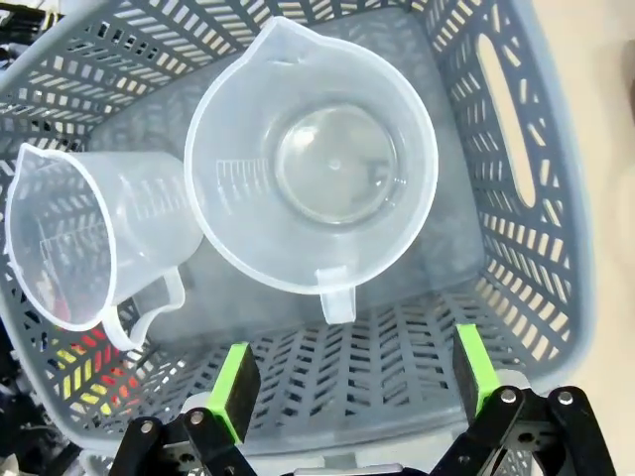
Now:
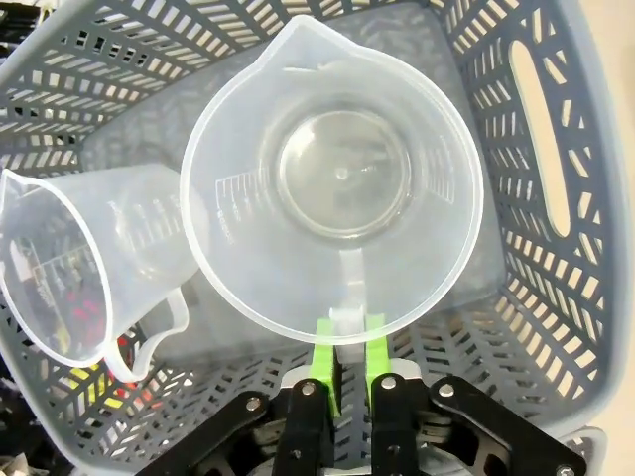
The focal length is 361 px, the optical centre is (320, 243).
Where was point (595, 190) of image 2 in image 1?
[552, 157]
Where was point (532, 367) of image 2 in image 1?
[508, 335]
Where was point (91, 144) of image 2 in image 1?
[99, 134]
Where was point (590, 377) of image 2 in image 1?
[564, 338]
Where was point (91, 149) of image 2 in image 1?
[98, 139]
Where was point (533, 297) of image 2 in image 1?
[509, 273]
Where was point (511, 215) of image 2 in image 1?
[487, 198]
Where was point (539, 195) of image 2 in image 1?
[508, 174]
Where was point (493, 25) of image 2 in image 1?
[463, 23]
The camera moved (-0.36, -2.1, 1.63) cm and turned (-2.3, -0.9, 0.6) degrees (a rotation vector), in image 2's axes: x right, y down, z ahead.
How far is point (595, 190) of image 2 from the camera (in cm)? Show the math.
In image 1: (552, 157)
Lens distortion: too large to triangulate
Estimated depth: about 9.7 cm
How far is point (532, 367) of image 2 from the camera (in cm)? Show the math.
In image 1: (508, 335)
Lens distortion: too large to triangulate
Estimated depth: about 14.8 cm
